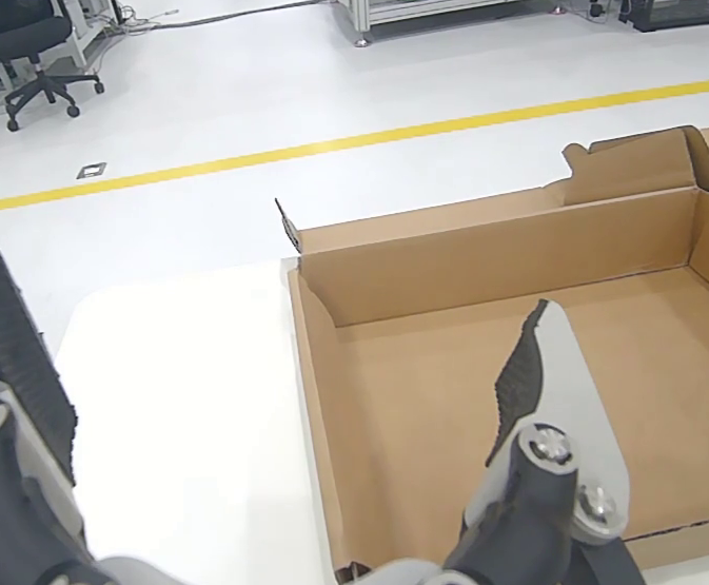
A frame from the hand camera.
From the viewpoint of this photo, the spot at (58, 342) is 1.37 m away.
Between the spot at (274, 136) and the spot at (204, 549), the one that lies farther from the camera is the spot at (274, 136).
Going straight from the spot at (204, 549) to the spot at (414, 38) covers 3.05 m.
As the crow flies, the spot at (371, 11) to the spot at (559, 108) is 1.31 m.
